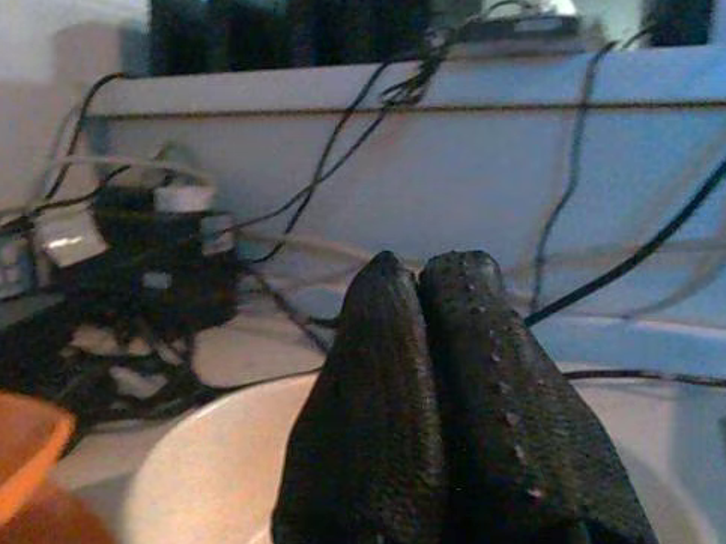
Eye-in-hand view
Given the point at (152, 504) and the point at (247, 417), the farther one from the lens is the point at (247, 417).
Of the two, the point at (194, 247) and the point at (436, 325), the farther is the point at (194, 247).
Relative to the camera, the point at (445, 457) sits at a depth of 62mm.
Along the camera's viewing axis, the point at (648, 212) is 433mm out.
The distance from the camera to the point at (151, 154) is 671mm.
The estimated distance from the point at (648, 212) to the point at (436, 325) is 409mm.
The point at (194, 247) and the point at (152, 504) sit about 374mm from each other.
